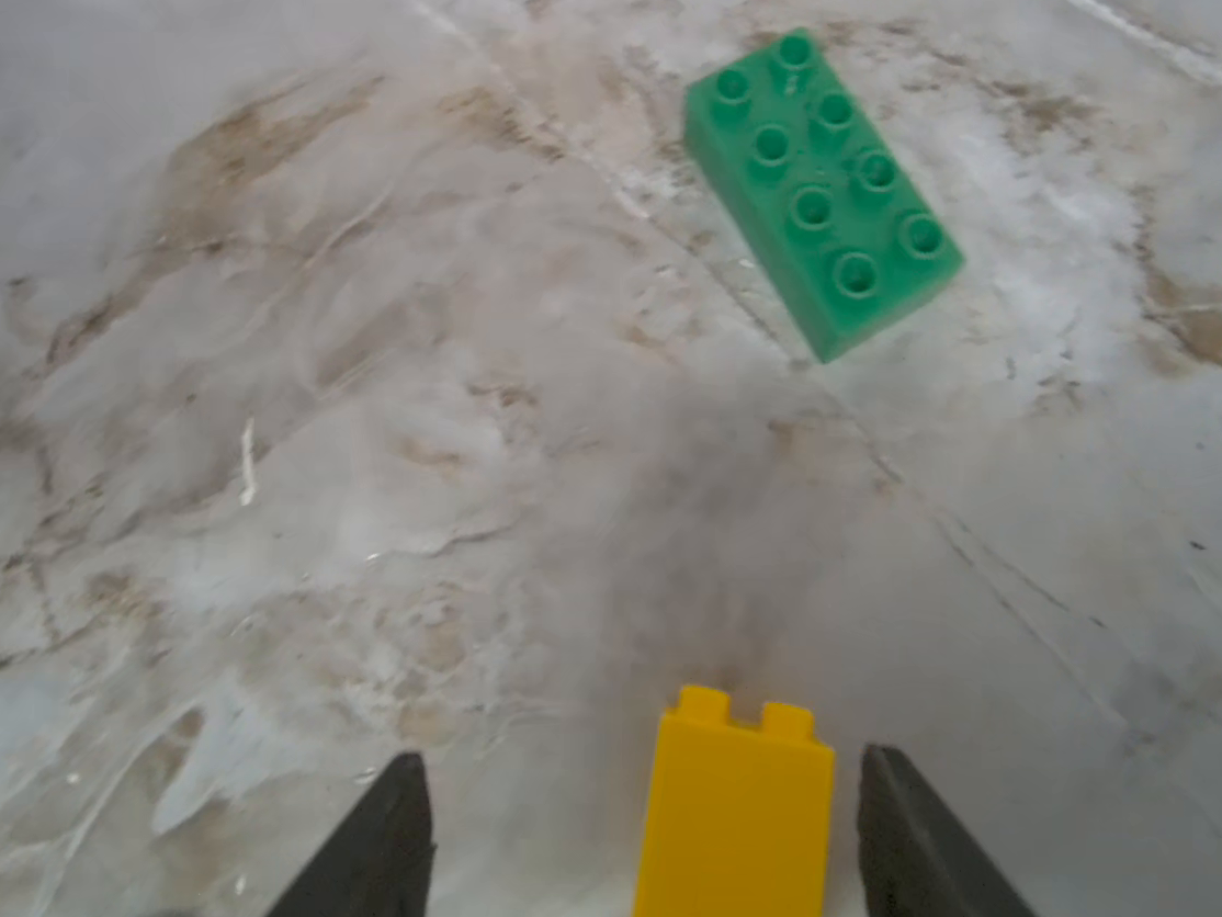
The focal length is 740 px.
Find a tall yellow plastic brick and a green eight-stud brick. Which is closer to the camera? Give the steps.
Tall yellow plastic brick: at (743, 788), depth ~ 13.1 cm
Green eight-stud brick: at (845, 234), depth ~ 15.5 cm
Compare the depths: 13.1 < 15.5
Answer: tall yellow plastic brick
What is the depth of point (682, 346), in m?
0.169
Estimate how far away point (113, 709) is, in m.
0.151
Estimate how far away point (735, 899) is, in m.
0.126
